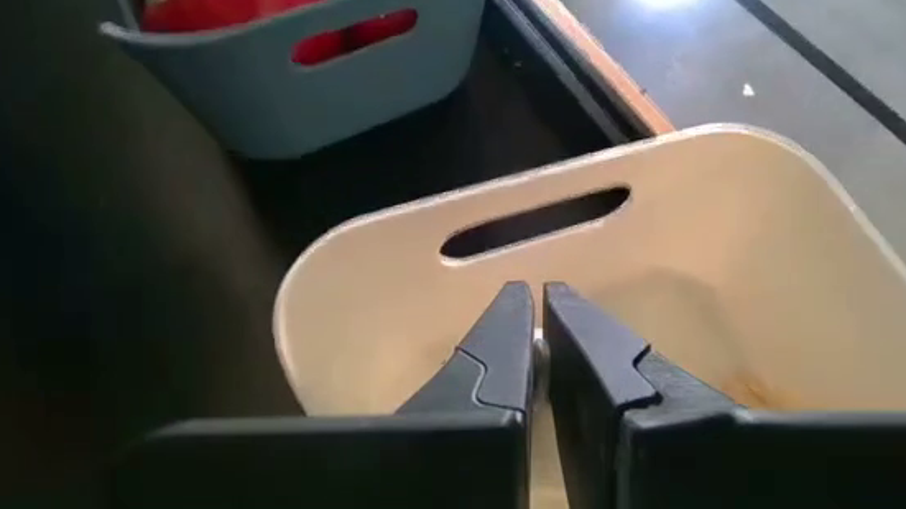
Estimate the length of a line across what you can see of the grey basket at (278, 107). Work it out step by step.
Actual size: about 12.6 cm
Edge pixels: (112, 38), (476, 38)
Size in pixels = 476 - 112 = 364 px
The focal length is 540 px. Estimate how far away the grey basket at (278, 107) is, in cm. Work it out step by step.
Depth = focal length * actual size / size in pixels = 540 * 12.6 / 364 = 18.7 cm
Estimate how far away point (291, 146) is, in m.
0.221
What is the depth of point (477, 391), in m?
0.063
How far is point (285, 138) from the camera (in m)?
0.215
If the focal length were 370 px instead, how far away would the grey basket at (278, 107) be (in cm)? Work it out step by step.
Depth = focal length * actual size / size in pixels = 370 * 12.6 / 364 = 12.8 cm
